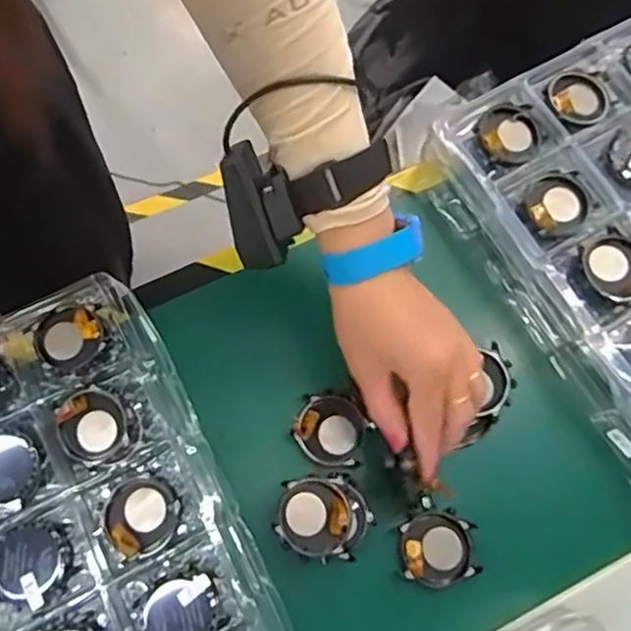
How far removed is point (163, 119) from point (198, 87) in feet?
0.320

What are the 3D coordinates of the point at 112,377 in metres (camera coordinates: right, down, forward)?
(-0.133, 0.040, 0.410)

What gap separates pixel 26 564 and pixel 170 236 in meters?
0.955

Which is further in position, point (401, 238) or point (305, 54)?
point (401, 238)

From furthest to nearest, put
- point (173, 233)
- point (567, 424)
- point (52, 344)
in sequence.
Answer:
point (173, 233)
point (567, 424)
point (52, 344)

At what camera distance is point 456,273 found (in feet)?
1.619

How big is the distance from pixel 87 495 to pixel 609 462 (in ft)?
1.150

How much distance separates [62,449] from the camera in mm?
394

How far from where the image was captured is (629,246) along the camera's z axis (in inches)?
17.75

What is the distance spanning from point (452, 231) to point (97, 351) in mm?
271

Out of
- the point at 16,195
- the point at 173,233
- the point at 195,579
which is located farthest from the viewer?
the point at 173,233

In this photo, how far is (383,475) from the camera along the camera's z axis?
0.430 m

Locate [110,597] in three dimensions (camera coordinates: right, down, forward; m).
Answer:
(-0.119, 0.163, 0.370)

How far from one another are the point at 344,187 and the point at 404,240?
0.192 ft

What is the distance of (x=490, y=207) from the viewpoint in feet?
1.461

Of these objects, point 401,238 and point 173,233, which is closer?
point 401,238

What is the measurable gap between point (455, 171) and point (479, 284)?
88 millimetres

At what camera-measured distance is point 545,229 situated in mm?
445

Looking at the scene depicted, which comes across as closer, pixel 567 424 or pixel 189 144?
pixel 567 424

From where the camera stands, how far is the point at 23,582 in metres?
0.368

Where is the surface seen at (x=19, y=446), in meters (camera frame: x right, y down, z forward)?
(-0.183, 0.080, 0.385)

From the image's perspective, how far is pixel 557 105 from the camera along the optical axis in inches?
18.68

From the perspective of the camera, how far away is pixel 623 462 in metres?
0.436
